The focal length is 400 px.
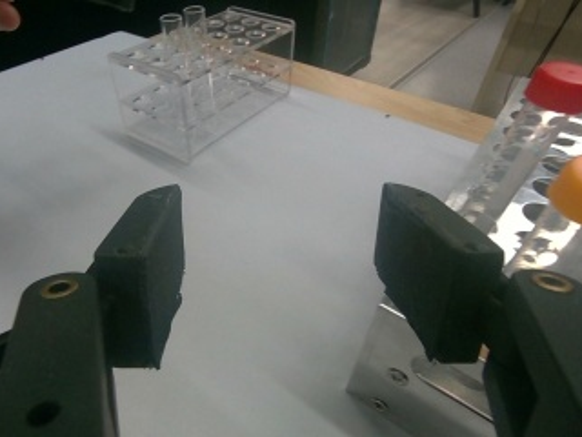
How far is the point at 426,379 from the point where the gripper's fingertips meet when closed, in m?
0.089

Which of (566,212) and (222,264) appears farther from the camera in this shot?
(222,264)

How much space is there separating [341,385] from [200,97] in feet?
0.768

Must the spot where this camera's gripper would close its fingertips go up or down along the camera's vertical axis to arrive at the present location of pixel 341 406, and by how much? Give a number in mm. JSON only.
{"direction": "down", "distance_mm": 83}

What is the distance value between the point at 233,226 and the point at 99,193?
4.28 inches

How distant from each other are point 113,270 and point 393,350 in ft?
0.393

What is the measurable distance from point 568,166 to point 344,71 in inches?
73.43

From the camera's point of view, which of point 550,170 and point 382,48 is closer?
point 550,170

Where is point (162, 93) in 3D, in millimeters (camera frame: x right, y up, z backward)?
(-101, 98, -300)

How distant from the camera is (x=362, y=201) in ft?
0.986

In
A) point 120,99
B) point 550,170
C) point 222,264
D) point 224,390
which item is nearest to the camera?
point 224,390

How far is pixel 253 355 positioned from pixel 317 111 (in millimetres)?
262

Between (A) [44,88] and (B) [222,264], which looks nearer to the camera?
(B) [222,264]

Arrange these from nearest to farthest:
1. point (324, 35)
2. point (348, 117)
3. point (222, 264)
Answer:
point (222, 264) → point (348, 117) → point (324, 35)

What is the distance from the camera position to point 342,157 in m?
0.339

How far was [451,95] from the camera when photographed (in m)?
1.999

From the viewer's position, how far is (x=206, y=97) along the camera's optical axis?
318 mm

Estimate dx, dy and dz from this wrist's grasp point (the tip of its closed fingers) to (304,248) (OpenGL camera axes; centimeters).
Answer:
(1.1, -1.3, -14.9)

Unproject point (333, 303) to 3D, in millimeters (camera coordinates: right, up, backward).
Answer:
(24, -49, -232)

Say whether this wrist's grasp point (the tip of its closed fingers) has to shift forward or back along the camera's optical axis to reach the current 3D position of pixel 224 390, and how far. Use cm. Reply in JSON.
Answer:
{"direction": "forward", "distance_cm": 7.7}

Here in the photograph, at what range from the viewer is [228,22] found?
368 millimetres

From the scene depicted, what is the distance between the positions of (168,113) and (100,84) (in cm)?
17.1

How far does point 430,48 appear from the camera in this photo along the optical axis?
8.066 ft

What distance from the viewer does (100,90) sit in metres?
0.406

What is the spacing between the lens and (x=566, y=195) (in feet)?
0.387

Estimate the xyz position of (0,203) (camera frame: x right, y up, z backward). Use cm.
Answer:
(-21.4, 1.1, -27.1)

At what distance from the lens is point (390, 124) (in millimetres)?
383
